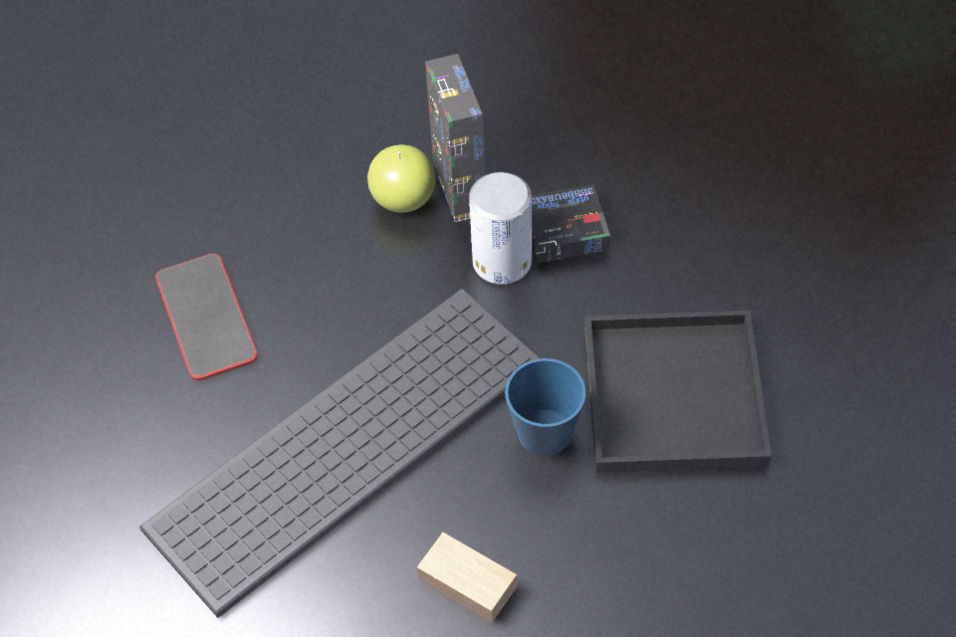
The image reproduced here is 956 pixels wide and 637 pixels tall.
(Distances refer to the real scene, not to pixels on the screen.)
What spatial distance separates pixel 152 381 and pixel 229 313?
113 millimetres

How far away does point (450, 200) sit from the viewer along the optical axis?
6.169 feet

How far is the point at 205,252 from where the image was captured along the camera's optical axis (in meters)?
1.876

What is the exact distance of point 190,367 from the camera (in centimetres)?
177.7

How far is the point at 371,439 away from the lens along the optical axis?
1.712m

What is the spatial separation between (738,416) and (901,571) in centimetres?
23.0

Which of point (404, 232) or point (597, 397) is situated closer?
point (597, 397)

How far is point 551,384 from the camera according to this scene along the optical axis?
5.608ft

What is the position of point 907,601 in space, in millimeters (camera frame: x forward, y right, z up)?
(1606, 417, -275)

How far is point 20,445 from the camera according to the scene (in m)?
1.737

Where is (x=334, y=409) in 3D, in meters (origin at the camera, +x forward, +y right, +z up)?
(1.731, -0.151, -0.095)

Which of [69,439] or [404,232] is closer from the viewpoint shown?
[69,439]

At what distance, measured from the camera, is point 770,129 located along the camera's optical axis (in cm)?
195.5

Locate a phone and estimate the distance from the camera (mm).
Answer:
(206, 317), 1814 mm

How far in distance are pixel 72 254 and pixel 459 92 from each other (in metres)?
0.485

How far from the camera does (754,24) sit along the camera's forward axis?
205.4 cm

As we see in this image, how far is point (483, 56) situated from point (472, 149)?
0.280 metres

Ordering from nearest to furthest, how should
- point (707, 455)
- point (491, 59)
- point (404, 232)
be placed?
point (707, 455), point (404, 232), point (491, 59)
